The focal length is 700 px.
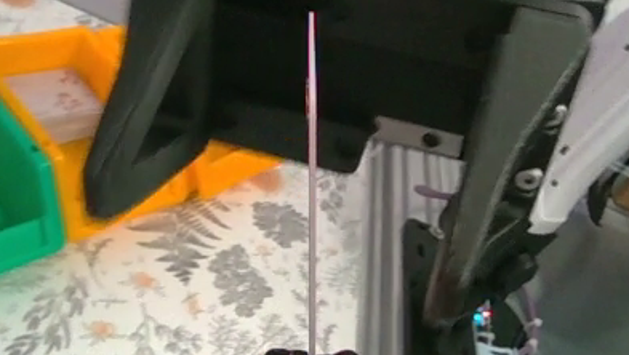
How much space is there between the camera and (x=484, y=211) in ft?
0.475

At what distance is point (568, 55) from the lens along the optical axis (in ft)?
0.536

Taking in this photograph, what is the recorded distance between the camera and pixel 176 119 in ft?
0.660

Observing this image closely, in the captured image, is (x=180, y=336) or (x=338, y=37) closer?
(x=338, y=37)

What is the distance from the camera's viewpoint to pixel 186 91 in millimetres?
198

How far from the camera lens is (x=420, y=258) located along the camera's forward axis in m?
0.711

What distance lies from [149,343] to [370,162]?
14.52 inches

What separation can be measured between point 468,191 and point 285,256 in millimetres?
503

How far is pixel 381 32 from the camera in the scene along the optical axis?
7.40 inches

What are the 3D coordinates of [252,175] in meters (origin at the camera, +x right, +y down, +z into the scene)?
(-0.060, -0.003, 0.663)

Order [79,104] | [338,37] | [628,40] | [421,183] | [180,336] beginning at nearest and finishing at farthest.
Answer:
[338,37] → [628,40] → [180,336] → [79,104] → [421,183]

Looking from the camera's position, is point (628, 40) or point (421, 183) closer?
point (628, 40)

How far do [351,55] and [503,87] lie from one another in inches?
2.27

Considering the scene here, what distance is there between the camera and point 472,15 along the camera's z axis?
17.7 cm

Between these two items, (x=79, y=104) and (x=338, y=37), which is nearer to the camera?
(x=338, y=37)

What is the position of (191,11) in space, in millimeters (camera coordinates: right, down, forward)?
(-31, -42, 173)

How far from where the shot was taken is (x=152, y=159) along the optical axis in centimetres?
17.4

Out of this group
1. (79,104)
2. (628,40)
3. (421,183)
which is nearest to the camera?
(628,40)

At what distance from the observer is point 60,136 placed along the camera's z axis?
594 millimetres

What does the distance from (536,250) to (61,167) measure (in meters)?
0.374

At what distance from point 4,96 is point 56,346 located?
189mm

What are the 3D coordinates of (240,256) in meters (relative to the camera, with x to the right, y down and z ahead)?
(-0.066, 0.069, 0.618)

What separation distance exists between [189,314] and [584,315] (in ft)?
1.483
